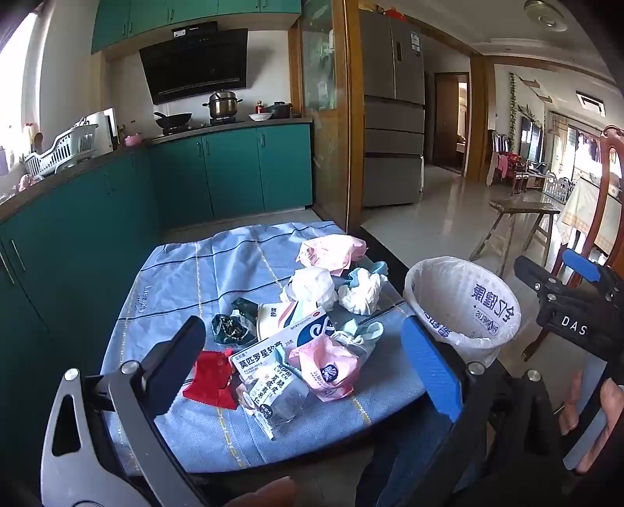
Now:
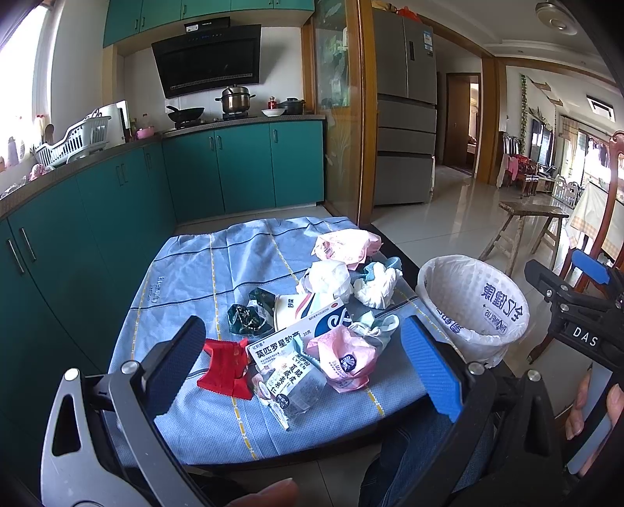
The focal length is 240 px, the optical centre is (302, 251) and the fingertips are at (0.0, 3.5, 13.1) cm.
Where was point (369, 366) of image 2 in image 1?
[352, 375]
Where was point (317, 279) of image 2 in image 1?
[300, 287]
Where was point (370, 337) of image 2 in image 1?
[353, 345]
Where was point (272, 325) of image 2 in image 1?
[255, 334]
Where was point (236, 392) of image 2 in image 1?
[221, 402]
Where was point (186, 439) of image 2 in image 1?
[174, 448]
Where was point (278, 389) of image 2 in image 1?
[261, 399]
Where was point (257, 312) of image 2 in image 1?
[240, 322]
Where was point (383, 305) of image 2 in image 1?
[369, 311]
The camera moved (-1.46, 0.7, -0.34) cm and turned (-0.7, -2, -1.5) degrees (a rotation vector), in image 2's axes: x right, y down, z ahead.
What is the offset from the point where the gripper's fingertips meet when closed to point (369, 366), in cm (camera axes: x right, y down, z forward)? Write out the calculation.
Match in image 1: (352, 375)
Lens distortion: too large to triangulate
Estimated depth ≈ 22.1 cm
Right of the camera ≈ 6.9 cm
Down from the camera ≈ 11.9 cm
From the fingertips = (right, down, depth) - fingertips = (6.9, 11.9, 22.1) - (0.0, 3.5, 13.1) = (6.9, 8.4, 9.0) cm
Between the fingers? no
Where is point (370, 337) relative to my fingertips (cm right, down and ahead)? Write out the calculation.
Match in image 1: (353, 345)
Lens distortion: too large to triangulate
Estimated depth ≈ 25.9 cm
Right of the camera ≈ 7.9 cm
Down from the camera ≈ 10.0 cm
From the fingertips = (right, down, depth) - fingertips = (7.9, 10.0, 25.9) - (0.0, 3.5, 13.1) = (7.9, 6.5, 12.8) cm
Between the fingers? no
